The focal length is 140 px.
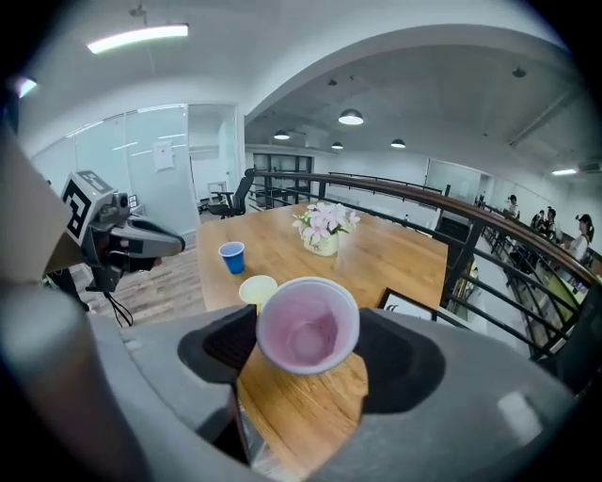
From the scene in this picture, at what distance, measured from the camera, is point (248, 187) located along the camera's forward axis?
2.334 metres

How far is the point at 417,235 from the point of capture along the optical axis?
675mm

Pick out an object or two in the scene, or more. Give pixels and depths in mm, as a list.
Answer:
- cup [308,325]: 104 mm

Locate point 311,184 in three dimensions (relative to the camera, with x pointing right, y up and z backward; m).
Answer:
(0.459, 2.879, -7.430)

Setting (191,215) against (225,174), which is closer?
(191,215)

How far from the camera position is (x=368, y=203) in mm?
5883

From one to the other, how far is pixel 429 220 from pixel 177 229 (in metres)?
7.157

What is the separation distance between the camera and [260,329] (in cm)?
8.3

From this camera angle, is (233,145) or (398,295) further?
(233,145)

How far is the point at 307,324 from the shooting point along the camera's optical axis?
0.343 feet

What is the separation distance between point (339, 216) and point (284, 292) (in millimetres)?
343

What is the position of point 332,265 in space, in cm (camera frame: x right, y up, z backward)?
(9.5, -9.4, -45.4)

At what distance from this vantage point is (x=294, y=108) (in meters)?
3.750

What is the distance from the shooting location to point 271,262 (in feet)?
1.515

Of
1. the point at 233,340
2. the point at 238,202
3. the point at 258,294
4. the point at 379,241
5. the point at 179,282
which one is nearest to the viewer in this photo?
the point at 233,340

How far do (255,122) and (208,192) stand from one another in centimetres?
281.0

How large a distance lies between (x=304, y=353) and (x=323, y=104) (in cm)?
546.3

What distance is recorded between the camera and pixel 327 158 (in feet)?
22.152
